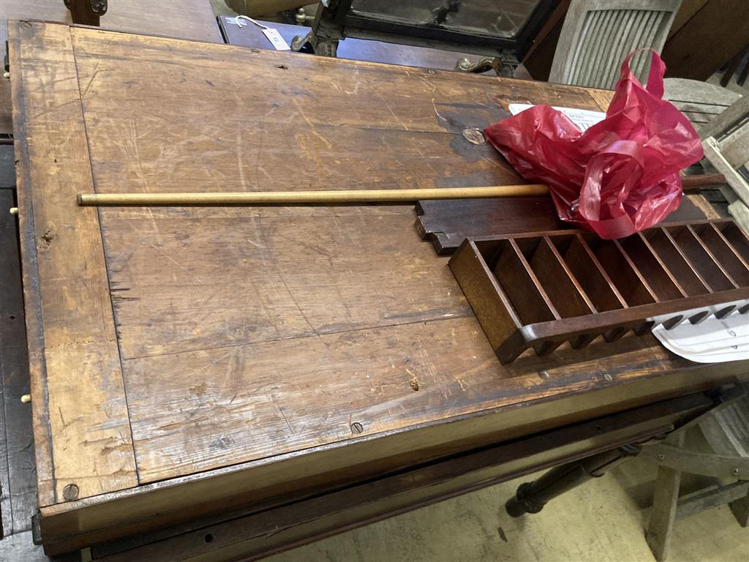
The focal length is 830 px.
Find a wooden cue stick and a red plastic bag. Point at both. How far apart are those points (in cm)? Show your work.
Wooden cue stick: at (352, 196), depth ~ 170.5 cm
Red plastic bag: at (607, 156), depth ~ 177.9 cm
Gap across the image ~ 55.1 cm
Depth gap = 177.9 - 170.5 = 7.4 cm
Distance = sqrt(gap across the image**2 + depth gap**2) = sqrt(55.1**2 + 7.4**2) = 55.6 cm
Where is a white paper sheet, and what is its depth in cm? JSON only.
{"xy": [570, 113], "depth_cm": 217.7}
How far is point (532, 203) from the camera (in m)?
1.900
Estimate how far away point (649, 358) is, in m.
1.731
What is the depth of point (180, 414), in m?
1.369
